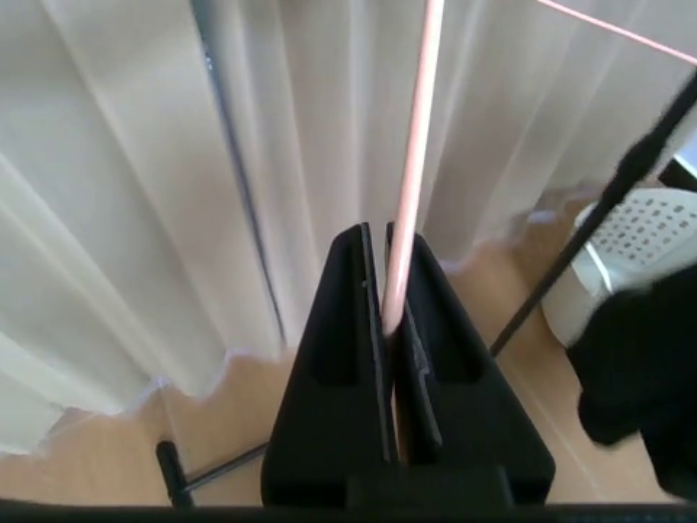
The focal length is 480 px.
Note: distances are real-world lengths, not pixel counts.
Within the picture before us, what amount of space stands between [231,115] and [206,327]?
60.3cm

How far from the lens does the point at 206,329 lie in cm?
104.7

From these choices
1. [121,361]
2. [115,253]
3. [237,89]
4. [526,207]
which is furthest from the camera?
[526,207]

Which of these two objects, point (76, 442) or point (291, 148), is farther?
point (76, 442)

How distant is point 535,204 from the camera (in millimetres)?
1276

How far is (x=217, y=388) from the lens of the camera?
3.943 ft

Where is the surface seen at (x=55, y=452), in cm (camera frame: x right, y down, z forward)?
(-70.6, 46.0, 112.6)

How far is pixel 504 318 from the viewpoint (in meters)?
1.300

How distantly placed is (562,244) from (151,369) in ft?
3.878

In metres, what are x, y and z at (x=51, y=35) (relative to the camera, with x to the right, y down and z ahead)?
(-0.286, -0.218, 0.450)

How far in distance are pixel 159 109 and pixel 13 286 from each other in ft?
1.202

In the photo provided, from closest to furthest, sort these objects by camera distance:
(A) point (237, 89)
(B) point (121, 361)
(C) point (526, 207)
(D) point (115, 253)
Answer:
(A) point (237, 89), (D) point (115, 253), (B) point (121, 361), (C) point (526, 207)

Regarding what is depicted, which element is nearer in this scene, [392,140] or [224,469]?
[392,140]

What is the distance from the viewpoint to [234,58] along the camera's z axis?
0.503m

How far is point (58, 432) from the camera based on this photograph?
1.148 meters

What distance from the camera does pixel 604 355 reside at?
46.3 cm

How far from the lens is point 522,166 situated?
1068mm

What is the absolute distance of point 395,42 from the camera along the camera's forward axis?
0.648 metres

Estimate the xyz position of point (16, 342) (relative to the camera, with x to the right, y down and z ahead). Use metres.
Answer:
(-0.529, 0.128, 0.744)

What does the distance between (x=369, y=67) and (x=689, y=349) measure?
0.460m

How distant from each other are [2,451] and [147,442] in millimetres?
299

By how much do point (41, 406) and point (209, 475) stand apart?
0.406 metres
